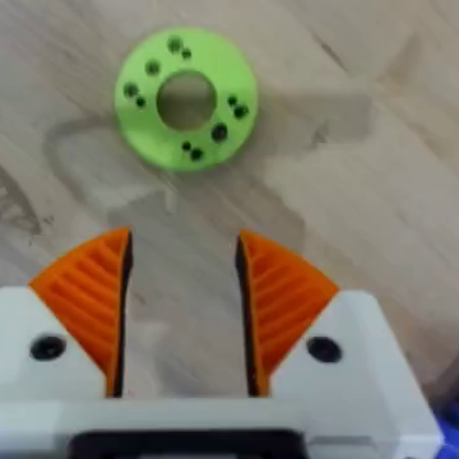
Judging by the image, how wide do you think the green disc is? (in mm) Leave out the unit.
87
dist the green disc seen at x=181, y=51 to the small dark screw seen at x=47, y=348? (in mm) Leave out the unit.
203
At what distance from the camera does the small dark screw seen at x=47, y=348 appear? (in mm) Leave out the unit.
139
